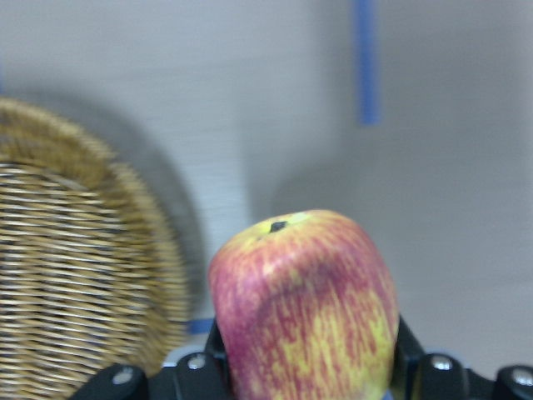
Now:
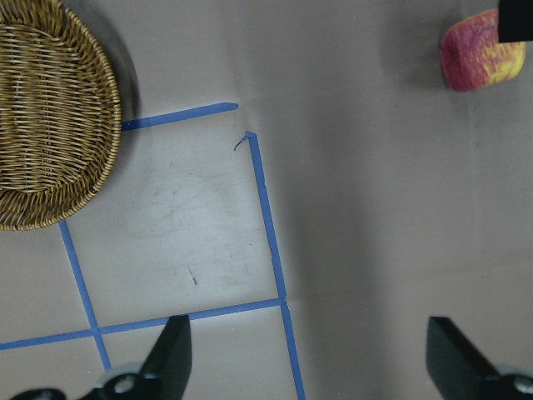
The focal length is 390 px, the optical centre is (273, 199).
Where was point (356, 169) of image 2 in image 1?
out of view
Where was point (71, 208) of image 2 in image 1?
out of view
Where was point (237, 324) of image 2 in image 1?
out of view
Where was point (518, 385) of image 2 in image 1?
on the gripper
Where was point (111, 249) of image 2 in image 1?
out of view
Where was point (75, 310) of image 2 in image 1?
out of view
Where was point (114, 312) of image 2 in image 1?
out of view
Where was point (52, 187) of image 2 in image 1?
out of view
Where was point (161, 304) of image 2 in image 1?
out of view
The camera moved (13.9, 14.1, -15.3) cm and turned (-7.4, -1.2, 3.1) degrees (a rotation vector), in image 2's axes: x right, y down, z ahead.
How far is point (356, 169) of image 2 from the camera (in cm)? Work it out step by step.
Same point in image 1: out of view, so can't triangulate
Depth ≈ 43.7 cm
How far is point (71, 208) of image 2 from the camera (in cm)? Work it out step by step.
Same point in image 1: out of view, so can't triangulate
Depth ≈ 41.4 cm
